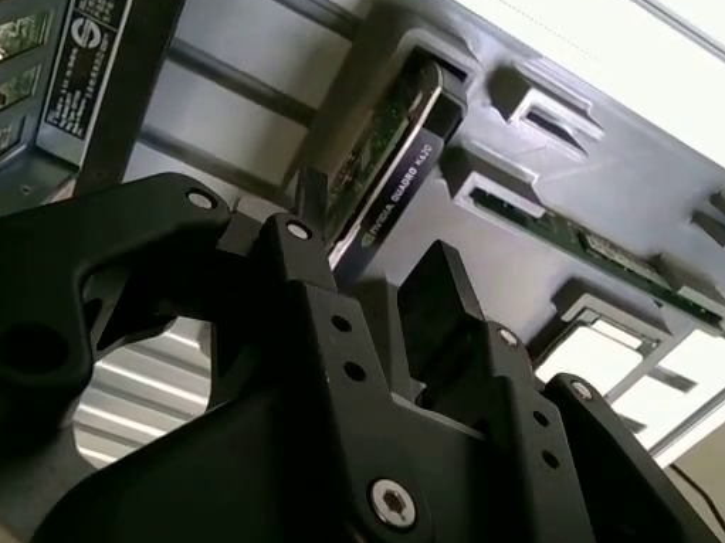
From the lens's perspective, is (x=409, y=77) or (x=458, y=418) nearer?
(x=458, y=418)

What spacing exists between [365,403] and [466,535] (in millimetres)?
21

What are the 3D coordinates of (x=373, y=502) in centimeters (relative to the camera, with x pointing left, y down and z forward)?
(-0.1, 2.5, 6.1)

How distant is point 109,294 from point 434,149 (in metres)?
0.10

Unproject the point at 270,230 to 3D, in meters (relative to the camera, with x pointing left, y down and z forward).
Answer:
(0.018, -0.008, 0.110)

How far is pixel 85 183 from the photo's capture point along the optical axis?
0.22 m

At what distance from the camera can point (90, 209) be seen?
0.09 metres

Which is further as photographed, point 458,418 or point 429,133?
point 429,133

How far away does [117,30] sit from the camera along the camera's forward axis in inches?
7.53

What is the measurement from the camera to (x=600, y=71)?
0.22 m

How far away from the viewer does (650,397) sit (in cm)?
32.0

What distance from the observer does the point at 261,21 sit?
8.17 inches

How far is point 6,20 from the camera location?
0.495ft

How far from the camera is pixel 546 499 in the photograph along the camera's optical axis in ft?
0.25

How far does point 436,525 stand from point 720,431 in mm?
1982

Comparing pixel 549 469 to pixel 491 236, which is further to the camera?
pixel 491 236

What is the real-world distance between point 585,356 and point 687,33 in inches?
5.80

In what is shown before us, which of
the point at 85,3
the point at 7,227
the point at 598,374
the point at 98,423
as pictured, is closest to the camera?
the point at 7,227

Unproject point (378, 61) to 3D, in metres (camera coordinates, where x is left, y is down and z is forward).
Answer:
(-0.006, -0.075, 0.198)

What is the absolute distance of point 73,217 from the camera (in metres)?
0.09

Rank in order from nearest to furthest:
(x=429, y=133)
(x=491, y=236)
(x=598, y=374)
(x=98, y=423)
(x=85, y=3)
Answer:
(x=429, y=133) < (x=85, y=3) < (x=491, y=236) < (x=598, y=374) < (x=98, y=423)

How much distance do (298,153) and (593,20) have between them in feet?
0.41

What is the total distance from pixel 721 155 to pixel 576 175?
0.205ft
